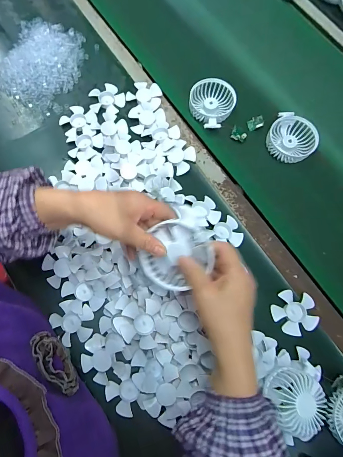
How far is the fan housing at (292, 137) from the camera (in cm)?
54.5
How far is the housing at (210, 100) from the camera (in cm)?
56.1
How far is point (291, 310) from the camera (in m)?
0.453
